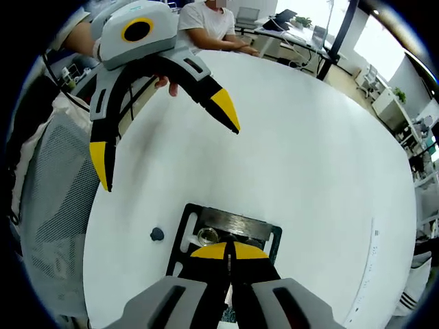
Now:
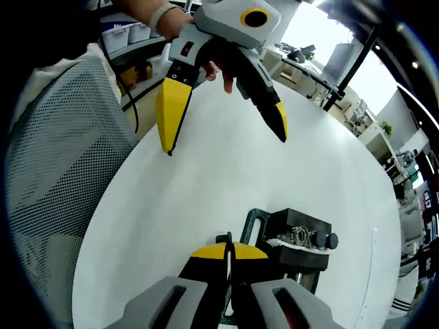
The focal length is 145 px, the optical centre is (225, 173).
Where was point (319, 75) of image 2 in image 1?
[301, 41]
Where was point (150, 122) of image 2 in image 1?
hidden
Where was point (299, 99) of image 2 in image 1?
[279, 69]
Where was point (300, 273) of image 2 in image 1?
hidden
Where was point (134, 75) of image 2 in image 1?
hidden
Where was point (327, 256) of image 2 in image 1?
hidden
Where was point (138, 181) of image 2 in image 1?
[111, 189]
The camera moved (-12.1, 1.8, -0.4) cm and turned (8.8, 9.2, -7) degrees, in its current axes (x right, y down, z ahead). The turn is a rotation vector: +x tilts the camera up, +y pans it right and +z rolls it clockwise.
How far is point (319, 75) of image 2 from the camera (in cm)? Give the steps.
Same point in image 1: (301, 41)
Lens distortion: too large to triangulate
Estimated depth: about 39.9 cm
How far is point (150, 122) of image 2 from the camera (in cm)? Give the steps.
Same point in image 1: hidden, so can't triangulate
Estimated depth: about 110.0 cm
